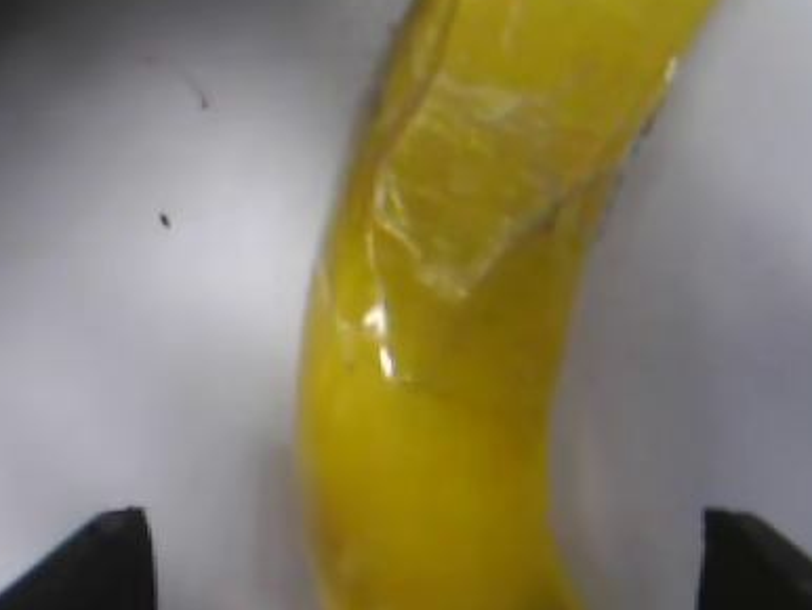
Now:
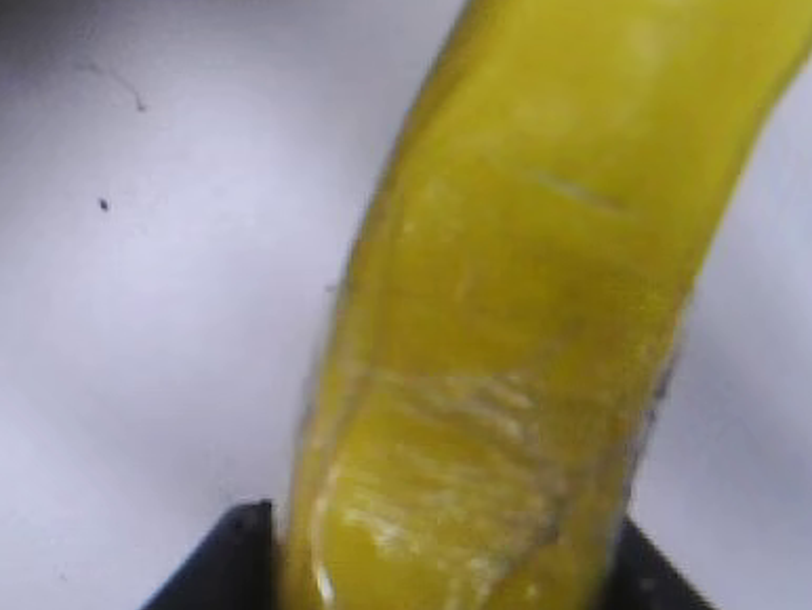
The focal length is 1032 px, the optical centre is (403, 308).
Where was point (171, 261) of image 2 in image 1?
[239, 290]
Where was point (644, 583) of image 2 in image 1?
on the gripper
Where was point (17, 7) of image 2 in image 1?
out of view
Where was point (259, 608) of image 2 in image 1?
on the gripper
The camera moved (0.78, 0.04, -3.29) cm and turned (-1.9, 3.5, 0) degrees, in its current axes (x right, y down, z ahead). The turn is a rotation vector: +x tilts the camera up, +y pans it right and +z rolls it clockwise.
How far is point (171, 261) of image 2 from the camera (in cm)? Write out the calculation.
Match in image 1: (239, 290)
Lens distortion: small
Without the rotation = (239, 290) rotated by (1.9, -3.5, 0) degrees = (173, 255)
Shift in y = 255 - 261 = -6 px, too small to triangulate
Depth by eye ≈ 18.5 cm
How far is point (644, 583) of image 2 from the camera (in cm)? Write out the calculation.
Match in image 1: it moves with the camera, so can't triangulate
Depth by eye ≈ 9.8 cm
